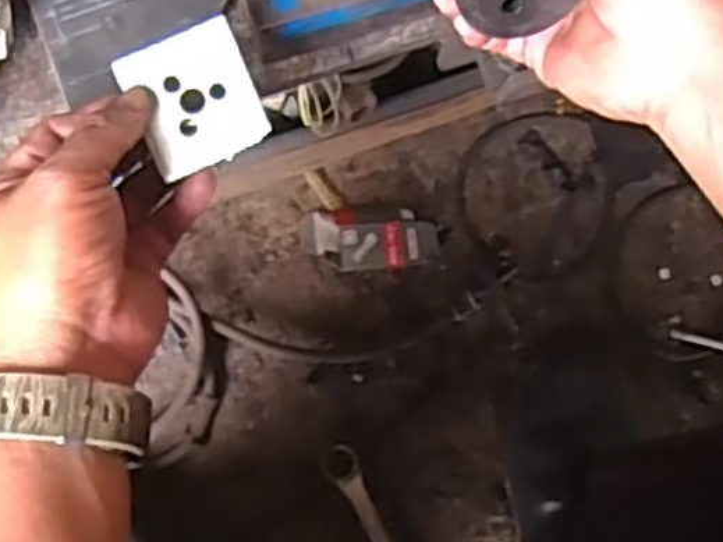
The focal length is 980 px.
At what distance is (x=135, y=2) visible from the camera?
1.646 ft

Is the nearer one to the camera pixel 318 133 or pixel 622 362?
pixel 318 133

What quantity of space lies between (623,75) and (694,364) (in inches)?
18.24

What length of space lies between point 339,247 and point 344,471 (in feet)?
0.568

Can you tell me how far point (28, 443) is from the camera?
350 mm

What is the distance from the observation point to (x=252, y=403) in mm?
782

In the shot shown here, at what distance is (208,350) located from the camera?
0.771 m

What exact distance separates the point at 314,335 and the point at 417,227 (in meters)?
0.121

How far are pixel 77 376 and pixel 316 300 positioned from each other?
0.443 metres

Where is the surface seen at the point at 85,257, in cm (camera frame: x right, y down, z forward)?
(-10.6, -0.6, 37.5)

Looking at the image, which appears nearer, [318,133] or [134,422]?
[134,422]

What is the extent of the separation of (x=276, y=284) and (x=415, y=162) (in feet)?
0.515

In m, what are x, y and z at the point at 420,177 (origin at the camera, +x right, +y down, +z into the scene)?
(0.048, -0.080, 0.826)

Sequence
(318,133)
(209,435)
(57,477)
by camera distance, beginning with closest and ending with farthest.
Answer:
(57,477), (318,133), (209,435)

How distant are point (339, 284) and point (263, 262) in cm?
6.4

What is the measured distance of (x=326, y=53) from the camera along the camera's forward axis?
520mm

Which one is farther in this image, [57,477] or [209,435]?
[209,435]

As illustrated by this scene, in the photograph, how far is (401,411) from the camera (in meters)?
0.792

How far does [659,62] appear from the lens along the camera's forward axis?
0.381 m

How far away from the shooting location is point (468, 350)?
79.9cm

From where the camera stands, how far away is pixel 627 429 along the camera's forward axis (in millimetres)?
727

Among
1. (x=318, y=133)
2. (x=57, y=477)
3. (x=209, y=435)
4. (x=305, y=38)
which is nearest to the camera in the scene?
(x=57, y=477)

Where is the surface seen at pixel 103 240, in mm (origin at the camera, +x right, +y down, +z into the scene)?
(-101, -12, 382)
